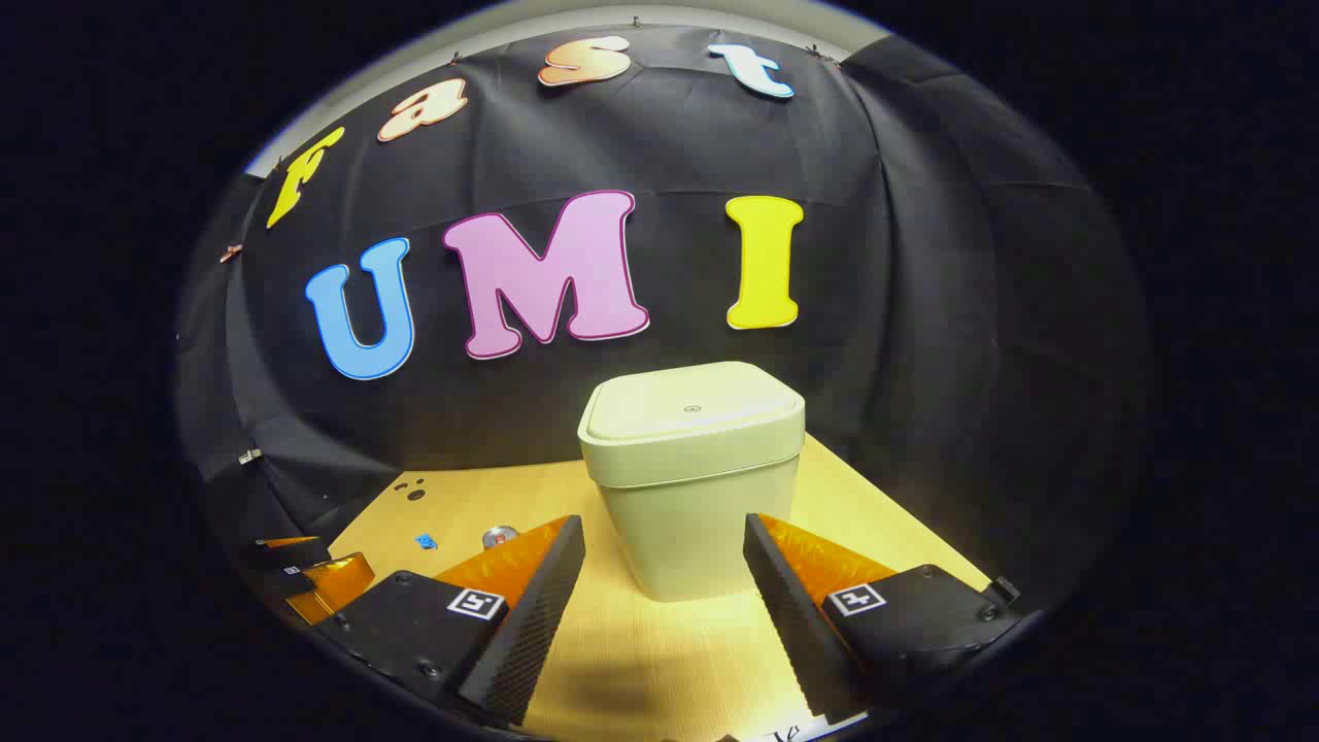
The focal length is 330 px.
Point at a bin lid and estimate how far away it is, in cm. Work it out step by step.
Position in the image: (698, 420)
Endpoints: (580, 438), (804, 404)
Size in the image = √((804 − 580)² + (438 − 404)²) = 227 px
True size ≈ 18.7 cm
Depth = focal length × true size ÷ size in the image = 330 × 18.7 ÷ 227 = 27.2 cm
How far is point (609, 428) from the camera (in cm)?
25.9
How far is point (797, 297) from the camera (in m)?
0.603
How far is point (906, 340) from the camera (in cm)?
58.9
